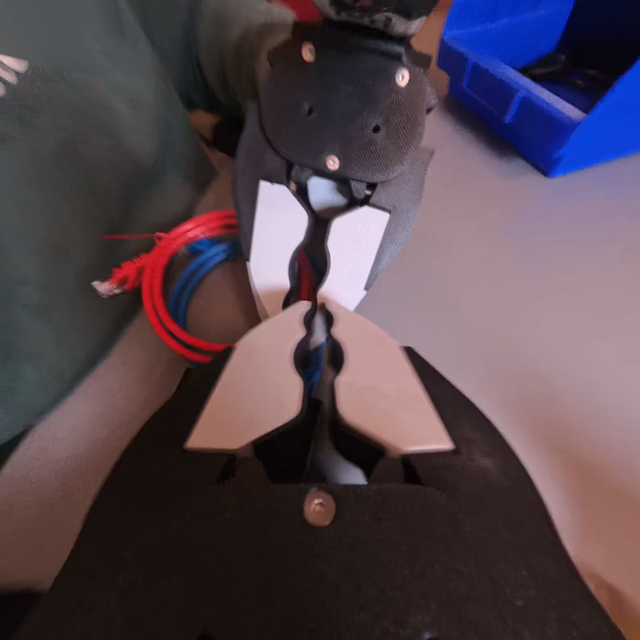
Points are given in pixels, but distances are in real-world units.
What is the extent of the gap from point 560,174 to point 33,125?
397 mm

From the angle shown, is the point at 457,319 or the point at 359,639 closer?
the point at 359,639

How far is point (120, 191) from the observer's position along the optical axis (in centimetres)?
20.8

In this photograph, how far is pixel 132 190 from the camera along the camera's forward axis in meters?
0.216

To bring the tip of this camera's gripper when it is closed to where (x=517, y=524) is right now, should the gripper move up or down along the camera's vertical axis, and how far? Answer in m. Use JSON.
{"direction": "down", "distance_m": 0.047}

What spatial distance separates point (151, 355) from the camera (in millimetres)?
195

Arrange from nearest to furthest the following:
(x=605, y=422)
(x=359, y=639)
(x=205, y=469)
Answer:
(x=359, y=639) → (x=205, y=469) → (x=605, y=422)

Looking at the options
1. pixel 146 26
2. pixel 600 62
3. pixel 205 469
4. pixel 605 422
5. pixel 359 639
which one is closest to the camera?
pixel 359 639

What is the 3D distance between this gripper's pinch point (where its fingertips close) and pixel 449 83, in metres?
0.336

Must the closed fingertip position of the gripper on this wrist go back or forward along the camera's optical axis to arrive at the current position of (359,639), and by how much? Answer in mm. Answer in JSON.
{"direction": "back", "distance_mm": 108}

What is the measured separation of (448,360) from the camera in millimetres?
172

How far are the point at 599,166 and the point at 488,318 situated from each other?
0.199 m

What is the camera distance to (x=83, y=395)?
0.186m

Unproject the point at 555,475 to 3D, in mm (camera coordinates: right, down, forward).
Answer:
(122, 81, 139)

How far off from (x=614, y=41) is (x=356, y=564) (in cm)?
48.6

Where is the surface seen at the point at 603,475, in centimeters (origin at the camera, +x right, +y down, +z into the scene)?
(14.5, 7.9, 13.7)

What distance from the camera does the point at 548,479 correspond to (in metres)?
0.138

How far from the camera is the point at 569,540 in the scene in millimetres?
127

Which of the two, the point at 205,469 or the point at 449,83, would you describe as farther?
the point at 449,83

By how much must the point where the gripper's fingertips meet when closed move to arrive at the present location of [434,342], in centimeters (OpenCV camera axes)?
(7.7, 2.4, 3.4)

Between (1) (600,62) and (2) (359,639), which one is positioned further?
(1) (600,62)

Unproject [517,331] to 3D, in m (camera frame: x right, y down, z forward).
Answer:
(0.130, 0.008, 0.176)

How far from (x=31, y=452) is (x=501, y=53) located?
567mm

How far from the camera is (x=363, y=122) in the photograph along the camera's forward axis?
4.65 inches

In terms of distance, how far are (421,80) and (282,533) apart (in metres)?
0.160

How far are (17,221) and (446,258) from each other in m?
0.283

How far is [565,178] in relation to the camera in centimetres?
23.6
